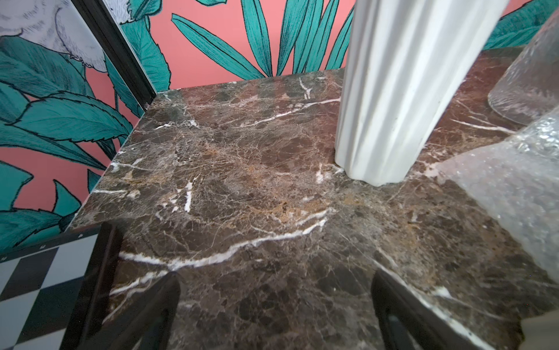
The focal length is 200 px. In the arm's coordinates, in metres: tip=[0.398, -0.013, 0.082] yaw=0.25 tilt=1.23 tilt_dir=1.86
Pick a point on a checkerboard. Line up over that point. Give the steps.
Checkerboard: at (45, 271)
Going straight down, the gripper lands at: (285, 310)
Offset right in the image ~ -0.191 m
Offset up in the image ~ 0.024 m
Image right, in the arm's axes = (cos(yaw), sin(yaw)) = (cos(0.25), sin(0.25)) = (0.969, 0.247)
Image up, in the arm's axes = (-sin(yaw), cos(yaw)) = (-0.247, 0.969)
Move = offset right * image right + offset up * image up = -0.191 * (0.969, 0.247) + 0.024 * (-0.247, 0.969) = (-0.191, -0.024) m
Target = tip + move = (0.398, -0.013) + (-0.191, -0.024) = (0.207, -0.037) m
Length of the move = sqrt((-0.191)**2 + (-0.024)**2) = 0.193 m
Lined up before the move (within 0.02 m)? 0.193 >= 0.02, so no
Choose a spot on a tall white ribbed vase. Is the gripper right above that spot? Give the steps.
Tall white ribbed vase: at (416, 43)
Going straight down, the gripper lands at: (285, 310)
Offset right in the image ~ 0.087 m
Offset up in the image ~ 0.093 m
Image right, in the arm's axes = (cos(yaw), sin(yaw)) = (cos(0.25), sin(0.25)) = (0.969, 0.247)
Image up, in the arm's axes = (-sin(yaw), cos(yaw)) = (-0.247, 0.969)
Move = offset right * image right + offset up * image up = 0.087 * (0.969, 0.247) + 0.093 * (-0.247, 0.969) = (0.061, 0.112) m
Target = tip + move = (0.398, -0.013) + (0.061, 0.112) = (0.459, 0.099) m
Length of the move = sqrt(0.061**2 + 0.112**2) = 0.128 m
Lined up (within 0.02 m)? 0.128 >= 0.02, so no
